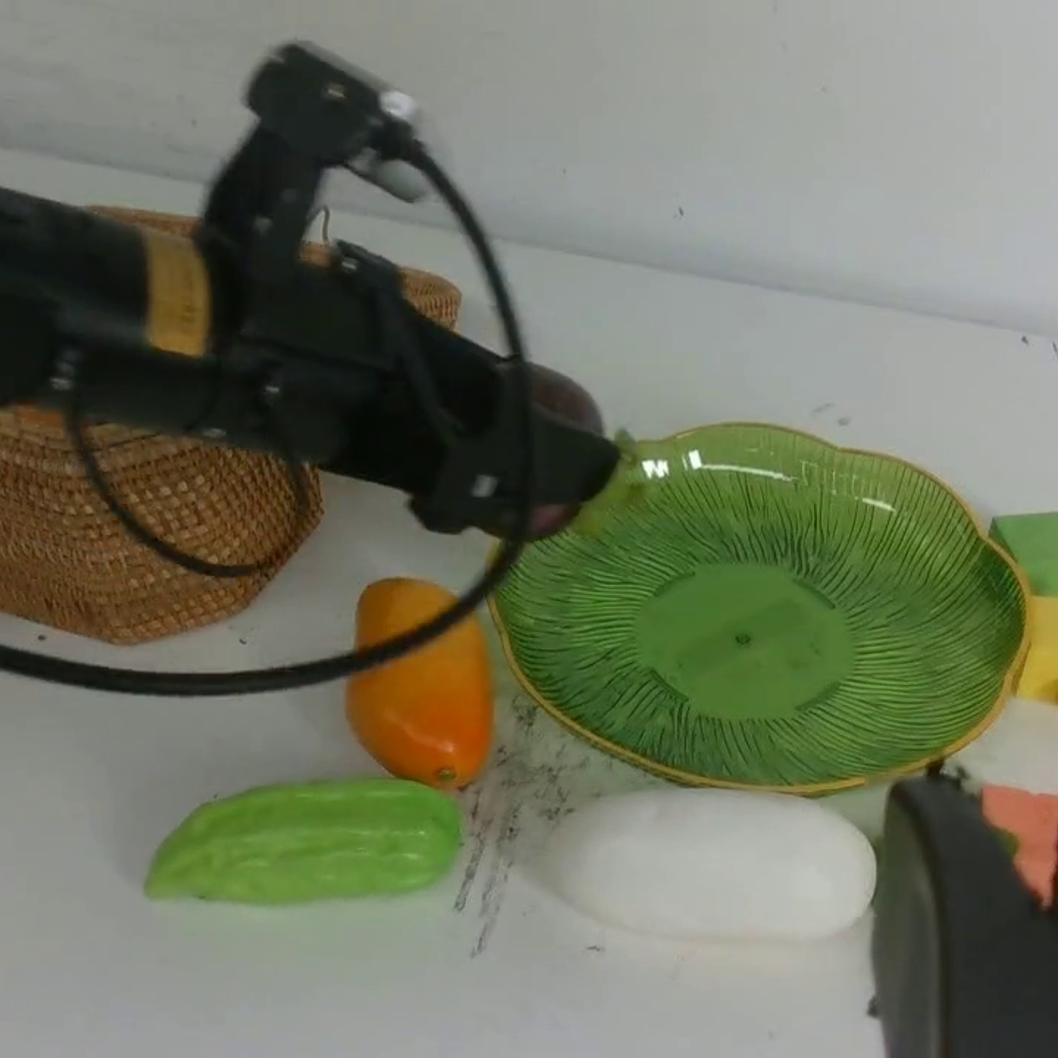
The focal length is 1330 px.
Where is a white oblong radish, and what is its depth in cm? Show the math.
Location: (692, 864)
Edges: (706, 789), (706, 939)
Size in pixels = 939 − 789 = 150 px
Real size ≈ 5.8 cm
Distance from the camera = focal length × real size ÷ size in pixels = 1330 × 5.8 ÷ 150 = 51.4 cm
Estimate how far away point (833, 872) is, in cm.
50.8
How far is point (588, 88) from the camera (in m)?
0.894
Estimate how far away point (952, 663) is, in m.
0.632
